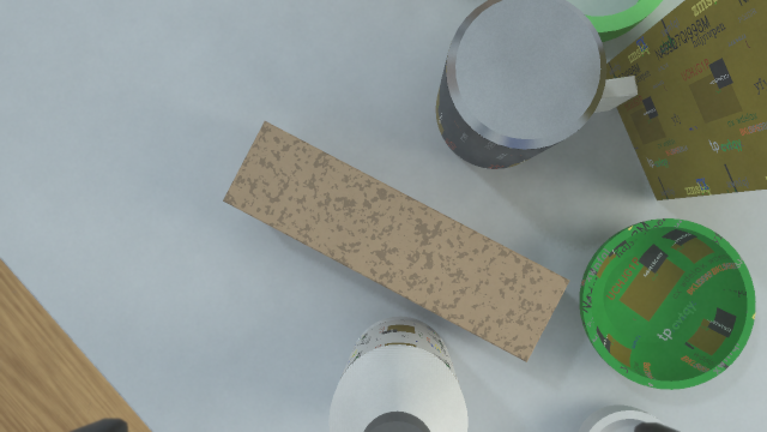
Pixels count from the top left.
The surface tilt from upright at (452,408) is 30 degrees.
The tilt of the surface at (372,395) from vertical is 30 degrees.
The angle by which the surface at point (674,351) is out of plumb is 47 degrees.
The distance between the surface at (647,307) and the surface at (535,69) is 0.18 m.
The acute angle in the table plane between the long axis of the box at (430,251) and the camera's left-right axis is 28 degrees.
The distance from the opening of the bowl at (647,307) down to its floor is 0.03 m.
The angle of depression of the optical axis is 88 degrees.
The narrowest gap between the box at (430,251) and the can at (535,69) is 0.04 m.
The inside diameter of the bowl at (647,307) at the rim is 0.09 m.
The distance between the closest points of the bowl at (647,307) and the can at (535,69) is 0.06 m.
